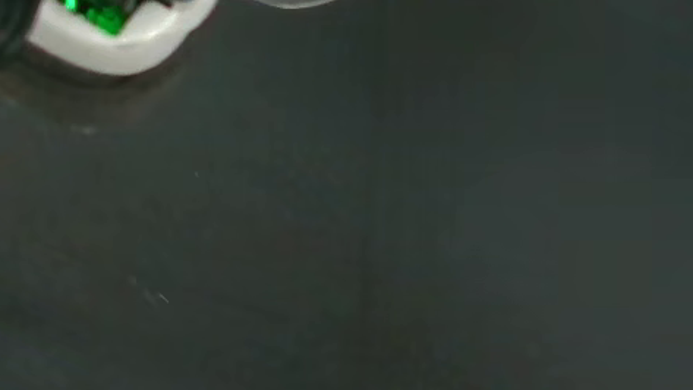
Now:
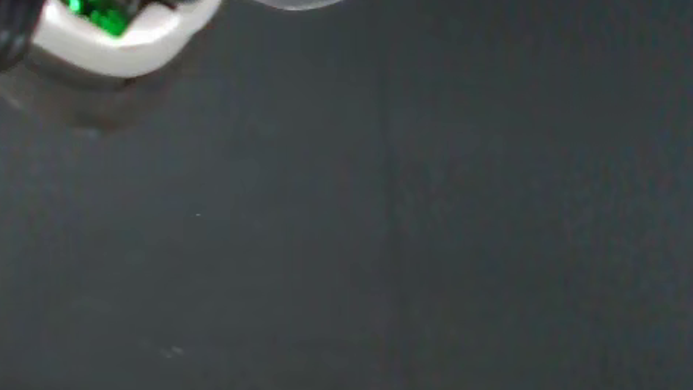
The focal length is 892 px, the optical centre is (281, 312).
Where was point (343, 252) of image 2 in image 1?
[319, 238]
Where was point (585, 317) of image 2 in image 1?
[508, 342]
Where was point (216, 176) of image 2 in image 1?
[217, 139]
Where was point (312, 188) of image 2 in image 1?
[301, 172]
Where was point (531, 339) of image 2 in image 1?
[463, 351]
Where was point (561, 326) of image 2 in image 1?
[489, 345]
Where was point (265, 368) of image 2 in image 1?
[238, 327]
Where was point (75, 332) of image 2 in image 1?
[70, 254]
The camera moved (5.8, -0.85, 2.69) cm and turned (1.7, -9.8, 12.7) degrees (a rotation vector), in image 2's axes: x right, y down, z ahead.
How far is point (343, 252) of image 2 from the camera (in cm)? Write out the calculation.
Match in image 1: (319, 238)
Lens distortion: small
Corrected for the turn = (319, 238) rotated by (-1.7, 9.8, -12.7) degrees = (458, 239)
Shift in x = 458 - 343 = 115 px
Pixels from centre = 458 - 281 = 177 px
Depth = (focal length · move right - pixels from centre · move ahead) / shift = (892 · 5.8 - 177 · 2.69) / 115 = (5173.6 - 476.13) / 115 = 4697.47 / 115 = 40.8 cm
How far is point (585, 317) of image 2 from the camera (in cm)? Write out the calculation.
Match in image 1: (508, 342)
Lens distortion: small
Corrected for the turn = (508, 342) rotated by (-1.7, 9.8, -12.7) degrees = (683, 300)
Shift in x = 683 - 585 = 98 px
Pixels from centre = 683 - 281 = 402 px
Depth = (focal length · move right - pixels from centre · move ahead) / shift = (892 · 5.8 - 402 · 2.69) / 98 = (5173.6 - 1081.38) / 98 = 4092.22 / 98 = 41.8 cm
